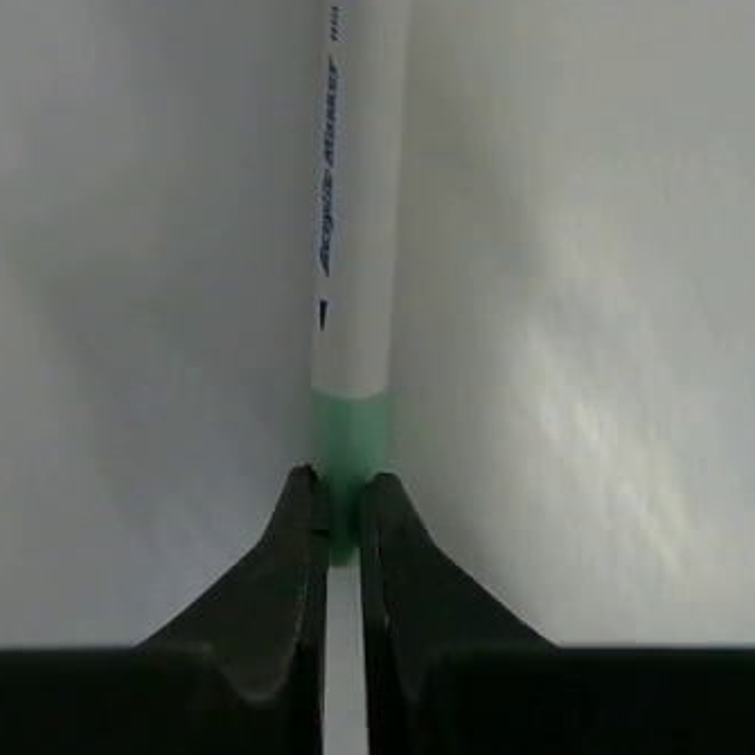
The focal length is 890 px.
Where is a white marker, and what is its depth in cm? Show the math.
Location: (359, 102)
Edges: (318, 184), (397, 186)
Size in the image = √((397 - 318)² + (186 - 184)²) = 79 px
Real size ≈ 1.2 cm
Distance from the camera = focal length · real size / size in the image = 890 · 1.2 / 79 = 13.5 cm
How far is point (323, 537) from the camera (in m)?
0.115
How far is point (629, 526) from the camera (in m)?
0.156
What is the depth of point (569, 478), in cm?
15.4
